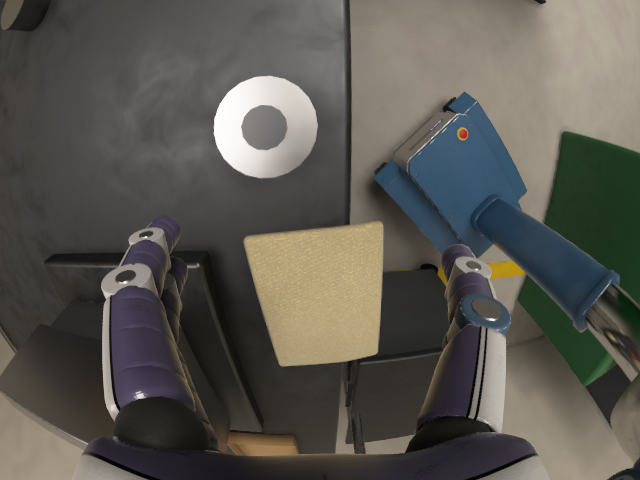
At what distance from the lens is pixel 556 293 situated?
0.50 meters

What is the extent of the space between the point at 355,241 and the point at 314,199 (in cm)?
7.3

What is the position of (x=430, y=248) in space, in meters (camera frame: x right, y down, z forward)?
(0.573, 0.044, 1.316)

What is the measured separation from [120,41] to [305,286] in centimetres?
42.1

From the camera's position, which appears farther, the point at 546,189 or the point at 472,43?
the point at 546,189

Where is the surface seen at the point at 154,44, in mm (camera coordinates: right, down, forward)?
(-199, -235, 219)

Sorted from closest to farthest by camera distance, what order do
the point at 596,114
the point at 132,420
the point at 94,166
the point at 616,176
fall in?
the point at 132,420 → the point at 94,166 → the point at 616,176 → the point at 596,114

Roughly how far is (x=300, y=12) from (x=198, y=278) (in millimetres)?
342

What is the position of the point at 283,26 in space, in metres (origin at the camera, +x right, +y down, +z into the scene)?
(-0.040, -0.233, 0.228)

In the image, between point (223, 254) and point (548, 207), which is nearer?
point (223, 254)

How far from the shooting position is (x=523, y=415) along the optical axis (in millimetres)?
1209

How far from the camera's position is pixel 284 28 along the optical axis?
0.23 metres

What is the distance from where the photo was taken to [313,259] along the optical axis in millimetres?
342

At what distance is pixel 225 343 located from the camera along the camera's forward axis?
38.0 cm

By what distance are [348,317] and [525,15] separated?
65.28 inches

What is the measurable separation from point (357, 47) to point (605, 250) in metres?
1.51

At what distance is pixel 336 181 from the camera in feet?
1.03

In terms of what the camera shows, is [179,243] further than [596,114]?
No

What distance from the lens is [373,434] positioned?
39.48 inches

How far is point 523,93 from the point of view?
37.09 inches

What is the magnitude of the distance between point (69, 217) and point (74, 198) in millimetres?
42

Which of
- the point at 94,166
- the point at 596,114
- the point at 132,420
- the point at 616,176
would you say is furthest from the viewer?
the point at 596,114

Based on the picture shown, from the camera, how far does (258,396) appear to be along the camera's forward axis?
0.52 meters
